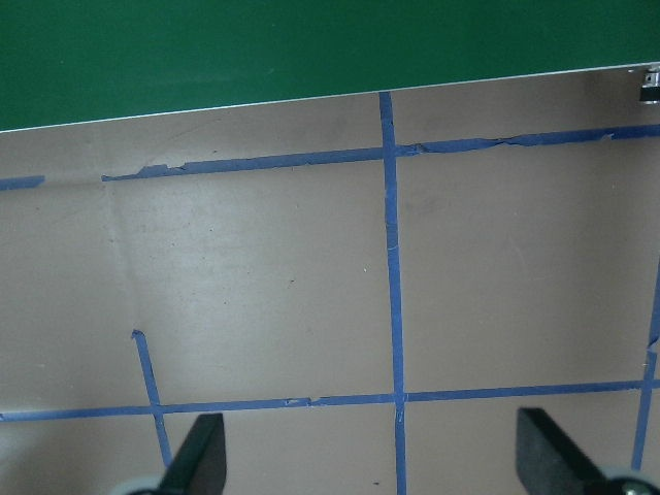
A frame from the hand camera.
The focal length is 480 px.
The spot at (6, 27) is at a depth of 12.4 in.
From where the picture was taken, the spot at (173, 87) is about 12.6 in away.
In this photo, of the spot at (238, 40) and the spot at (0, 243), the one closer to the camera is the spot at (238, 40).
Relative to the camera, the spot at (555, 164) sits at a depth of 15.6 in.
Between the spot at (173, 87) and the spot at (561, 207), the distance is 12.7 in.
The range from the camera to the spot at (601, 351) is 17.5 in.
